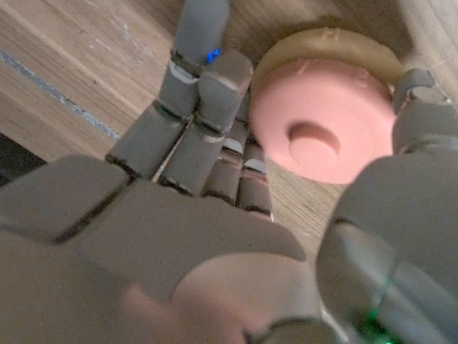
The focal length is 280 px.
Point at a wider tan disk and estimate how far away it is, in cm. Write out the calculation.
Location: (330, 46)
Endpoints: (262, 58), (396, 56)
Apparent span = sqrt((396 - 262)**2 + (58 - 56)**2) = 134 px
Real span ~ 6.4 cm
Distance from the camera = focal length * real span / apparent span = 280 * 6.4 / 134 = 13.4 cm
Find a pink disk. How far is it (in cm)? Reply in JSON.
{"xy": [324, 128], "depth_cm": 12.9}
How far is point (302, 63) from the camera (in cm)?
12.2
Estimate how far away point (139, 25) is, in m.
0.184
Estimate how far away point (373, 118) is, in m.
0.117
